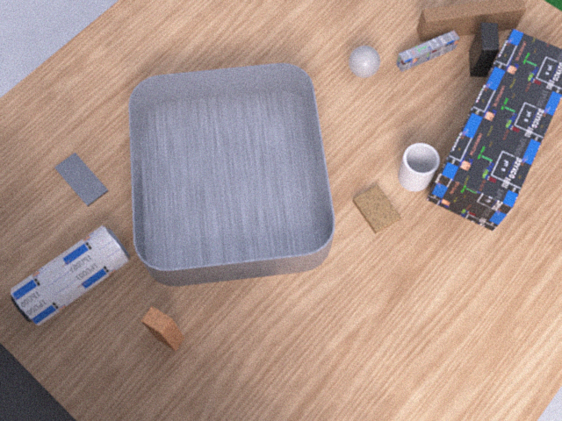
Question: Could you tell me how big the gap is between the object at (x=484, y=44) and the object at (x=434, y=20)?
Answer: 2.6 cm

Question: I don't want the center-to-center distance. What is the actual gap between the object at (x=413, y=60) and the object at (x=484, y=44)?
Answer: 1.8 cm

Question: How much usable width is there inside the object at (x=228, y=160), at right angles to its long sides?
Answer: 22.7 cm

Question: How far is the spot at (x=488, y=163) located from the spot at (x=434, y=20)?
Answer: 23.7 cm

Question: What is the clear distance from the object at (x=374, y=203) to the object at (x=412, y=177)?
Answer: 2.9 cm

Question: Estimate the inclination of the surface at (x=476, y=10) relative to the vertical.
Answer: 89°

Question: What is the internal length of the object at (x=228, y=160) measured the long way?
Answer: 25.6 cm

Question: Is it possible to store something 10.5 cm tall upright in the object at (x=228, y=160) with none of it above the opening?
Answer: no

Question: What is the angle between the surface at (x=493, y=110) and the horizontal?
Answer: 0°

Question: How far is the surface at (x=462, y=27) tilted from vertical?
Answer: 0°

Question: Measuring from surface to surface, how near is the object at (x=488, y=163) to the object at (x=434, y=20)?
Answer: 5.1 cm

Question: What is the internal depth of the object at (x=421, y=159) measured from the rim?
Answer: 4.6 cm

